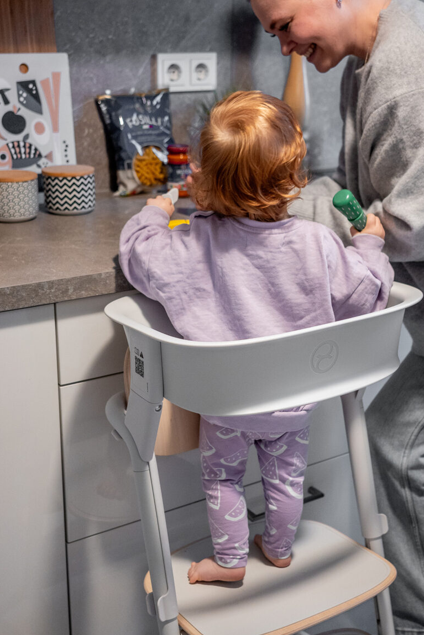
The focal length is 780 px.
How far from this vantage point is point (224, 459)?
1.19 meters

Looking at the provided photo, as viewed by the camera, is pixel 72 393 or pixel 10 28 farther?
pixel 10 28

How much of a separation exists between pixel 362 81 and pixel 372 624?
1.25 meters

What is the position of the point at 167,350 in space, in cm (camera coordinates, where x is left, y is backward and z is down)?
(6, -98, 4)

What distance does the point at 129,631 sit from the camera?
1.48 meters

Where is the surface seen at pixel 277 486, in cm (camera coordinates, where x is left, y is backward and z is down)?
(-10, -122, 27)

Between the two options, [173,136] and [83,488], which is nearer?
[83,488]

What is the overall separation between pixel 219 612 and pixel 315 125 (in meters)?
1.37

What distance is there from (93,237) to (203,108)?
60 centimetres

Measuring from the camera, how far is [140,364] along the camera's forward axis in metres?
1.03

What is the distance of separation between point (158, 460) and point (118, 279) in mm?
369

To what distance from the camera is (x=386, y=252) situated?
1.25 metres

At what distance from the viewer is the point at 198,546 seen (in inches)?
51.4

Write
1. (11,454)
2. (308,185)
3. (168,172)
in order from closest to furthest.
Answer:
(11,454) → (308,185) → (168,172)

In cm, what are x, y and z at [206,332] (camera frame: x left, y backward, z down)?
(1, -109, 2)

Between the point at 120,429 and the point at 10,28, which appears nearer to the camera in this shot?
the point at 120,429

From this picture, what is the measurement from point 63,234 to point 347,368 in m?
0.68

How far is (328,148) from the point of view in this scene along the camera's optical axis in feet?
6.98

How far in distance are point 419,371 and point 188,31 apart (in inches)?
38.3

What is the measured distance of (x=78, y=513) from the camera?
4.48 feet

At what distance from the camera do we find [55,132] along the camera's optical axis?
5.68ft

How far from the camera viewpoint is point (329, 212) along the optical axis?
131 cm

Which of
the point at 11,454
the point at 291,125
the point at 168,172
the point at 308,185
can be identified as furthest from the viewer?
the point at 168,172
